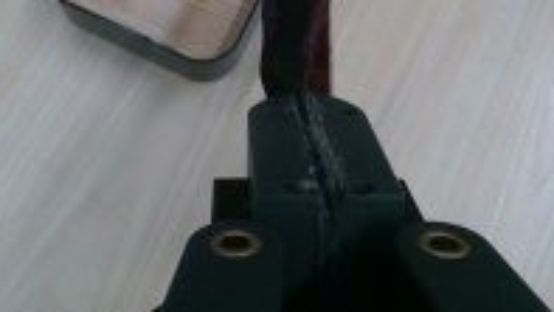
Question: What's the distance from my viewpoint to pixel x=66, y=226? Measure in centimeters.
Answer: 27.9 cm.

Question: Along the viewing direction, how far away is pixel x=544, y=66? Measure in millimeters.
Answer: 314 mm.

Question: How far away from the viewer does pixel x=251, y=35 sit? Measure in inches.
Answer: 11.7 in.

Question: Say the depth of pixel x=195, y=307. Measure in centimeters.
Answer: 6.5 cm.

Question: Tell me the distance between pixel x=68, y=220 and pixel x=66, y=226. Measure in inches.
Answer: 0.1 in.

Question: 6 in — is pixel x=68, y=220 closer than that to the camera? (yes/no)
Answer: No.

